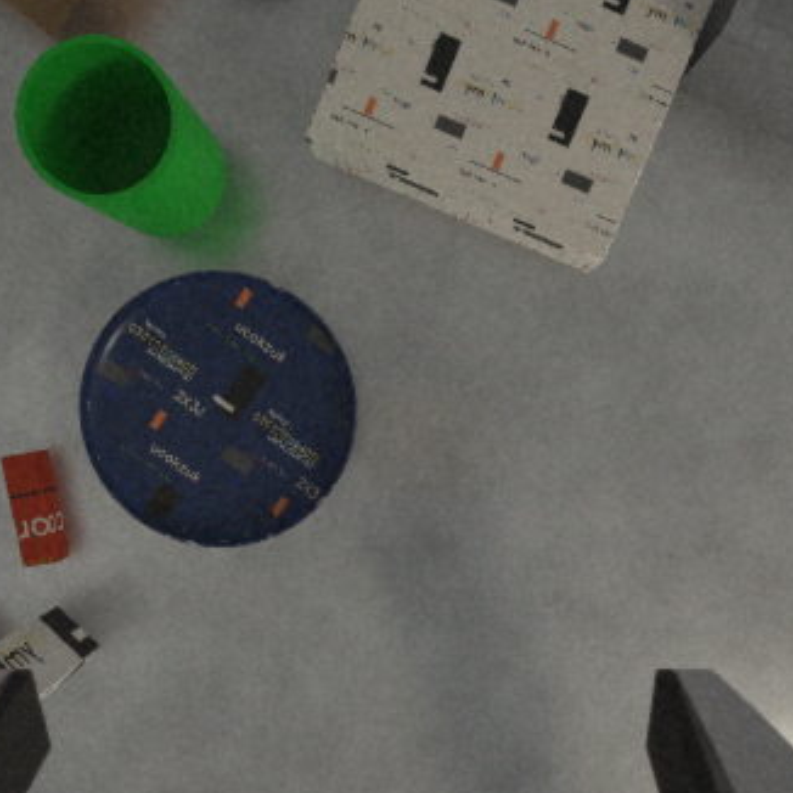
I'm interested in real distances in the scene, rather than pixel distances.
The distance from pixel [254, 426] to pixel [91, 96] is 0.16 m.
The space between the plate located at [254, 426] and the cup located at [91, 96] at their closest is 0.02 m.
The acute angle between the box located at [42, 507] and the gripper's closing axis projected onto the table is 80 degrees.
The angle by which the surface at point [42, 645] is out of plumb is 0 degrees.
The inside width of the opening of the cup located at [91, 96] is 0.06 m.
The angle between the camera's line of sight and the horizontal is 88 degrees.
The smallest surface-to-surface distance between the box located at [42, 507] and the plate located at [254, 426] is 0.02 m.
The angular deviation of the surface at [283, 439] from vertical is 90 degrees.
